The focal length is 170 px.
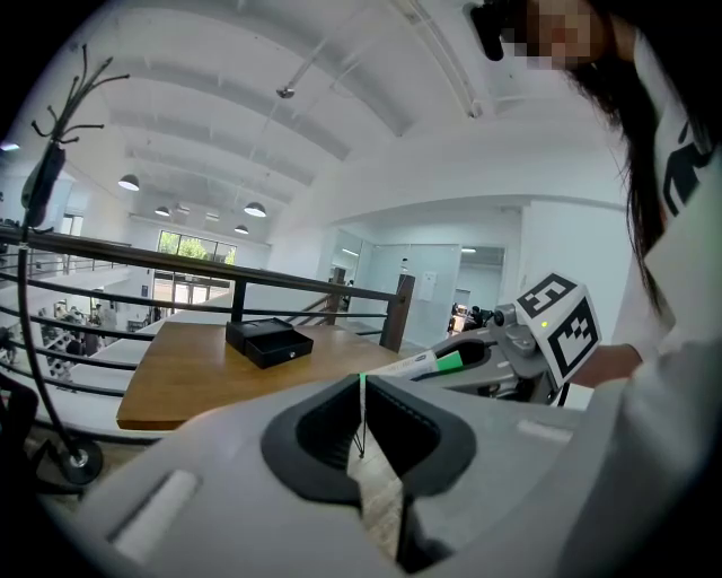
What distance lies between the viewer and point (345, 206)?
9.216ft

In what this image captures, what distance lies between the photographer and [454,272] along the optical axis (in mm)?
3262

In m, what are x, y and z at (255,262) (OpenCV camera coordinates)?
(-3.561, -0.931, 5.121)

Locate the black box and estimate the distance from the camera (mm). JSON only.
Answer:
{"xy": [269, 342], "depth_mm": 588}

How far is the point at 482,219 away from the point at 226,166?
5956mm

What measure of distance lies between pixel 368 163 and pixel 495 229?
2660 mm

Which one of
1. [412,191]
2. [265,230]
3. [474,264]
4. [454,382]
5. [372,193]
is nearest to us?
[454,382]

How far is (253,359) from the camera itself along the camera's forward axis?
470 millimetres

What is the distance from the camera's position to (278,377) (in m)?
0.44

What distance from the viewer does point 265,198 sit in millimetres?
4294

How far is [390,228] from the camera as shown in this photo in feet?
13.93

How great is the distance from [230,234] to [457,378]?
21.171 feet

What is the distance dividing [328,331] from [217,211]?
6053 millimetres

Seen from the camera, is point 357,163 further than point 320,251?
No

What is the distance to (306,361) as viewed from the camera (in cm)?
58.2

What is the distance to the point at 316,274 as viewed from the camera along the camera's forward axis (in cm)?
364.1

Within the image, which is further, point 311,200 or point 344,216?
point 311,200

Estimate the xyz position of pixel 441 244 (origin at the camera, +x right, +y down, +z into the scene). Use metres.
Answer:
(1.712, -0.987, 3.400)
